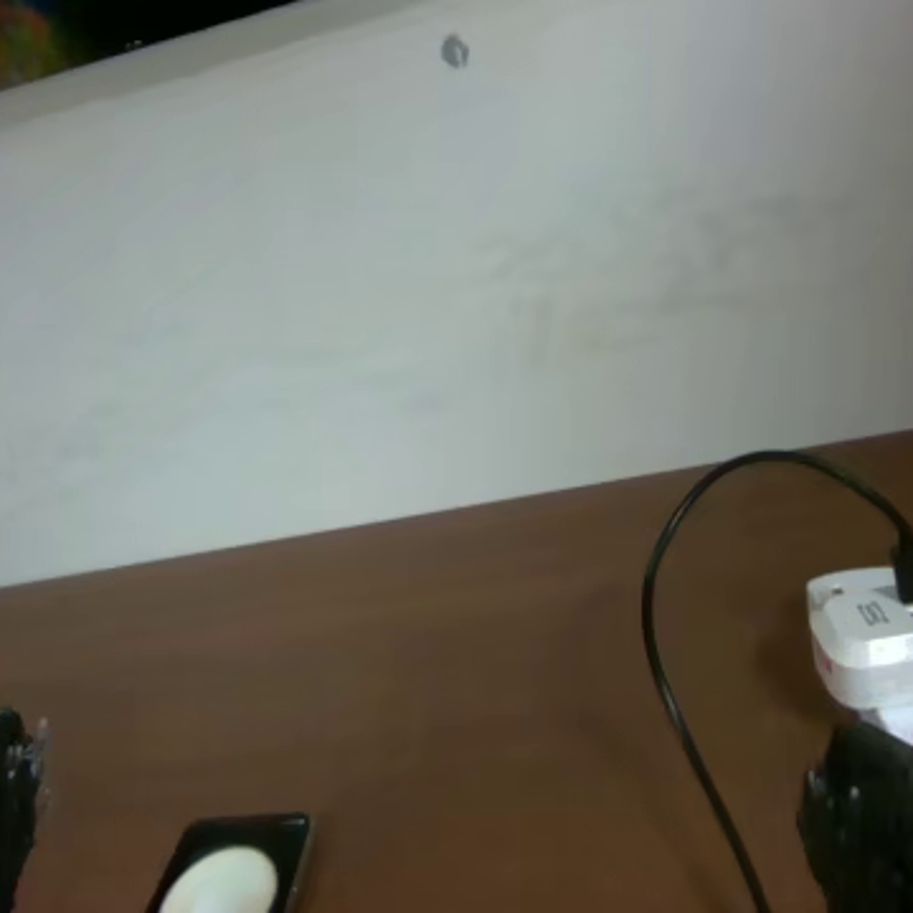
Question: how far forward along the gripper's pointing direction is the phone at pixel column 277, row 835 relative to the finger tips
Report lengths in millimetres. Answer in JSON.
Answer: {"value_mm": 219}

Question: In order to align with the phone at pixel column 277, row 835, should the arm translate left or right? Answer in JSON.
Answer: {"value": "left"}

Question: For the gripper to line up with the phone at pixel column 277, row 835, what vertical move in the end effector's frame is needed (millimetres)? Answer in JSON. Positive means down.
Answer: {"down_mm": 269}

